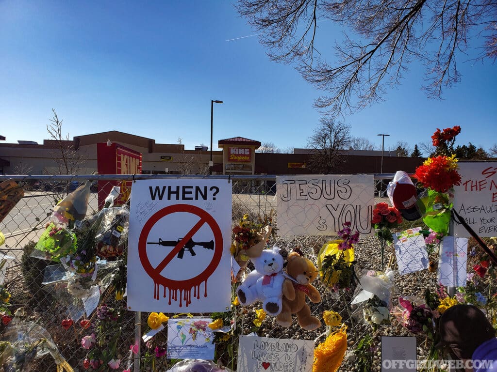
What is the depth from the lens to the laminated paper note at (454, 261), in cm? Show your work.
Edges: (453, 236), (452, 286)
Physical size across the view ≈ 33.9 cm
Size in the image = sqrt((453 - 452)^2 + (286 - 236)^2) = 50 px
Focal length ≈ 270 px
Depth = focal length * physical size / size in the image = 270 * 33.9 / 50 = 183.1 cm
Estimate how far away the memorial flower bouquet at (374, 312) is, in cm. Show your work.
Edges: (375, 295), (375, 330)
Physical size across the view ≈ 23.1 cm
Size in the image = 330 - 295 = 35 px
Depth = focal length * physical size / size in the image = 270 * 23.1 / 35 = 178.2 cm
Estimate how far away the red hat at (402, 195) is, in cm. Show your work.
Edges: (396, 171), (413, 221)
Physical size across the view ≈ 34.4 cm
Size in the image = sqrt((413 - 396)^2 + (221 - 171)^2) = 53 px
Depth = focal length * physical size / size in the image = 270 * 34.4 / 53 = 175.2 cm
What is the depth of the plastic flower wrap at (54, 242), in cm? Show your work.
Edges: (63, 227), (49, 260)
Physical size across the view ≈ 25.6 cm
Size in the image = sqrt((63 - 49)^2 + (260 - 227)^2) = 36 px
Depth = focal length * physical size / size in the image = 270 * 25.6 / 36 = 192.0 cm
